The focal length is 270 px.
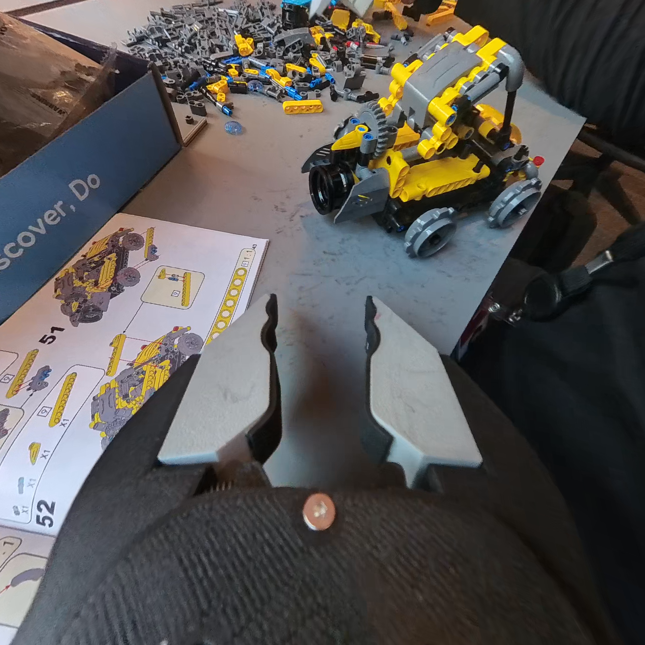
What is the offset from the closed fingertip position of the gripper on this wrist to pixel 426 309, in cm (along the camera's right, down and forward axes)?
(7.1, 0.6, 3.2)

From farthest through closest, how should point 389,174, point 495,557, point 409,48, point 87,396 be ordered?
point 409,48 > point 389,174 > point 87,396 > point 495,557

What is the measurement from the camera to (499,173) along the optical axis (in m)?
0.20

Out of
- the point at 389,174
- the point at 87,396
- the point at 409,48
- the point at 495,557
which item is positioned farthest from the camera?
the point at 409,48

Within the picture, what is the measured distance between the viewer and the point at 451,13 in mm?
400

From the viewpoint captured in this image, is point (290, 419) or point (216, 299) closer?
point (290, 419)

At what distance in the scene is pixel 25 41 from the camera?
16.7cm

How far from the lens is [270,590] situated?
41mm

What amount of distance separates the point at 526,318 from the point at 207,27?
459 millimetres

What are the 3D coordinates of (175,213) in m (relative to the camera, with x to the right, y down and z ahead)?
(-0.111, -0.082, 0.203)

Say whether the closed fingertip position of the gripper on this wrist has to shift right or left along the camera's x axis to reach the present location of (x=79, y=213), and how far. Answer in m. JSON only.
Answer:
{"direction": "left", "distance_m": 0.153}

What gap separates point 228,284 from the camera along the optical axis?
17.9 centimetres

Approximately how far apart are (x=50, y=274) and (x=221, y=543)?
8.10 inches

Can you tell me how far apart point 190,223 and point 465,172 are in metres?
0.20

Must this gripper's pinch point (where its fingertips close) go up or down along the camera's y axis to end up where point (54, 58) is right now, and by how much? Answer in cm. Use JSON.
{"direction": "up", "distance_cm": 15.2}

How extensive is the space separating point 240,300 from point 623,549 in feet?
0.74

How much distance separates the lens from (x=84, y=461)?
12.1 centimetres

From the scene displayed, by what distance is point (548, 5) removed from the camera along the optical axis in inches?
11.26

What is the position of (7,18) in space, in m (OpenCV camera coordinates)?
(-0.199, -0.192, 0.171)

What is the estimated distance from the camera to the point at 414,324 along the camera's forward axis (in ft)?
0.59

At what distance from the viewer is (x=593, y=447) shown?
0.14 metres

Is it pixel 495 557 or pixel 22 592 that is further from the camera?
pixel 22 592

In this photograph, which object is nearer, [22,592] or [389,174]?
[22,592]

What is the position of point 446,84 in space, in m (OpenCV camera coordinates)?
(0.068, -0.130, 0.148)

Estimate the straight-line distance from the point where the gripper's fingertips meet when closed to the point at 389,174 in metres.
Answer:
0.09

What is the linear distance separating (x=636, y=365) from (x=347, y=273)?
0.16 meters

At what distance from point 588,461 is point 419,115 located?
0.21 meters
